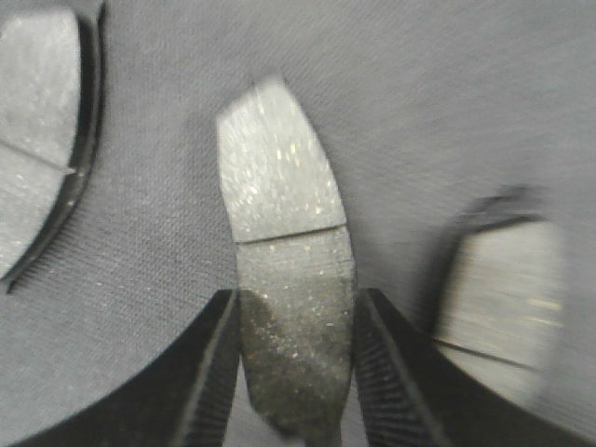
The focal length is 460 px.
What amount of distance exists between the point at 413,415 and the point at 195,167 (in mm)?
123

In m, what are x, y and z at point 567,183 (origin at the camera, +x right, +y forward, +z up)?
(0.094, 0.161, 0.009)

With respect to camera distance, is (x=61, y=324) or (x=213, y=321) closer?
(x=213, y=321)

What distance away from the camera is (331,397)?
122 millimetres

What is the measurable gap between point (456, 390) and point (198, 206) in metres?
0.121

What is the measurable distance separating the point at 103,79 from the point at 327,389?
12.9 cm

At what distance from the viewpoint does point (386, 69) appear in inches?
6.23

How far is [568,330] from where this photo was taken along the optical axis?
0.565 ft

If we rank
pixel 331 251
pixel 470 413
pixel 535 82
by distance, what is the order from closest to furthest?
pixel 470 413 → pixel 331 251 → pixel 535 82

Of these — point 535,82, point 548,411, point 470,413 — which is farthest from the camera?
point 548,411

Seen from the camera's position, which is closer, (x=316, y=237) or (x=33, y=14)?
(x=316, y=237)

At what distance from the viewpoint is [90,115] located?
6.43 inches

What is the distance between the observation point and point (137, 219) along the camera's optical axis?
0.580ft

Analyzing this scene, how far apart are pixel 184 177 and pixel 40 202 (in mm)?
51

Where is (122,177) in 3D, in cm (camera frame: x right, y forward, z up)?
(-6.4, 17.4, 1.2)

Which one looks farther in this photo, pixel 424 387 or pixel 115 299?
pixel 115 299

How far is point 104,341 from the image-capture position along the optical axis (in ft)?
0.619

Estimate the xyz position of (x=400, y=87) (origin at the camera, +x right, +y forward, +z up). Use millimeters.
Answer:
(36, 159, 42)

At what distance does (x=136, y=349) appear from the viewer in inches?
7.41

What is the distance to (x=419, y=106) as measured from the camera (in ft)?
0.524

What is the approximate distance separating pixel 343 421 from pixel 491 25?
5.45 inches

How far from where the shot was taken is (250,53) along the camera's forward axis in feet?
0.526

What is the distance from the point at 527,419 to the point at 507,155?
0.114 m
